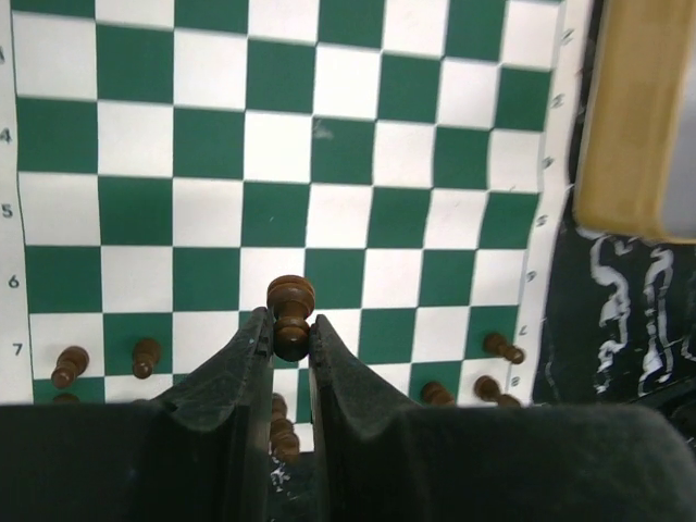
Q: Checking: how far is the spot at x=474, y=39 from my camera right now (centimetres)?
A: Close to 27.7 cm.
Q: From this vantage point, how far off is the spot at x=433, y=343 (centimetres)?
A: It's 30.8 cm away.
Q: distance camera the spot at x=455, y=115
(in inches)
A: Roughly 11.1 in from the viewpoint.
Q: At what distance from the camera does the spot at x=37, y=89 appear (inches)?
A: 8.3 in or so.
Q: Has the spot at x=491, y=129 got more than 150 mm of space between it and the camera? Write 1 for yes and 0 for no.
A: 1
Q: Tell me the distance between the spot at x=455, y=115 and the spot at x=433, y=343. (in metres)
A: Close to 0.140 m.
